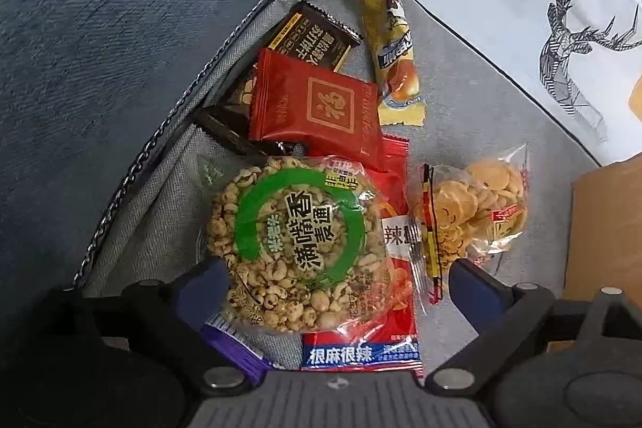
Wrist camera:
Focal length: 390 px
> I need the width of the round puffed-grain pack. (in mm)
It's about 79 mm across.
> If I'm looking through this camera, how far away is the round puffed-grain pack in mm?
It's 167 mm away.
